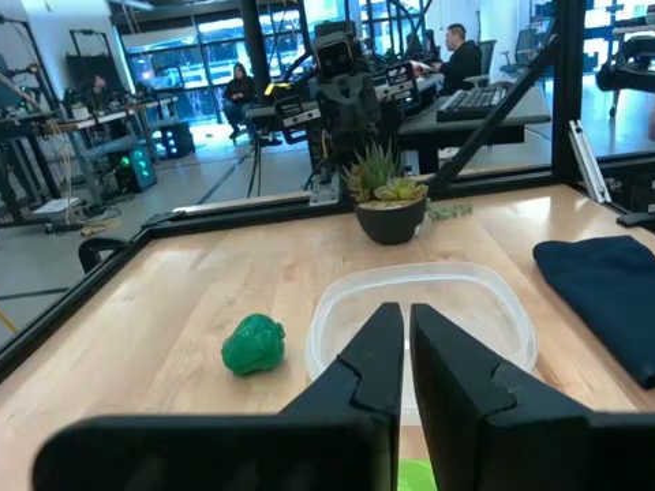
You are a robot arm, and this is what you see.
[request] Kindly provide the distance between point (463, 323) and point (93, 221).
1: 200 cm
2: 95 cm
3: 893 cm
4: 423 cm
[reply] 4
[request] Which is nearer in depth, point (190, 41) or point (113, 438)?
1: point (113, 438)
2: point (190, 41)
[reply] 1
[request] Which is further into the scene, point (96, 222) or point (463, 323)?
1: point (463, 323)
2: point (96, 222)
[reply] 2
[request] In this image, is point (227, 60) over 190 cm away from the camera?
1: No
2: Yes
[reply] 2
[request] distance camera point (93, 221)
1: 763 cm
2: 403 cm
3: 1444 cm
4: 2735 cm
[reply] 2
